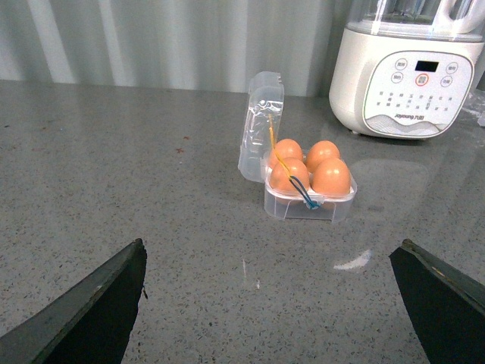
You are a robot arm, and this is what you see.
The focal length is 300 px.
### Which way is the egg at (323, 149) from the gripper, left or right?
The egg at (323, 149)? right.

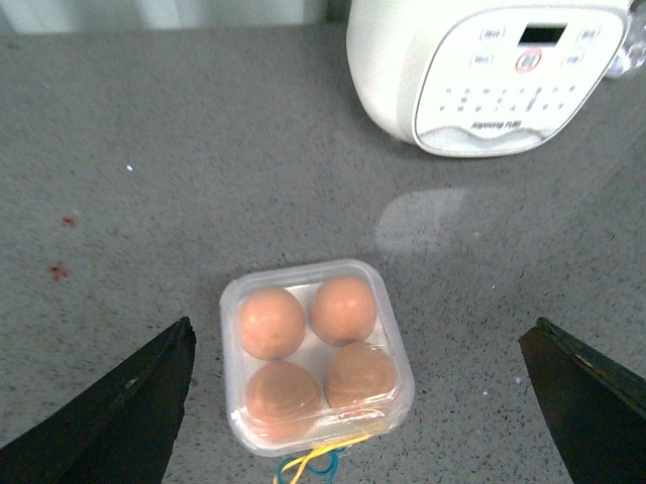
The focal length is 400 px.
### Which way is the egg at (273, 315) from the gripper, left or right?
The egg at (273, 315)? left.

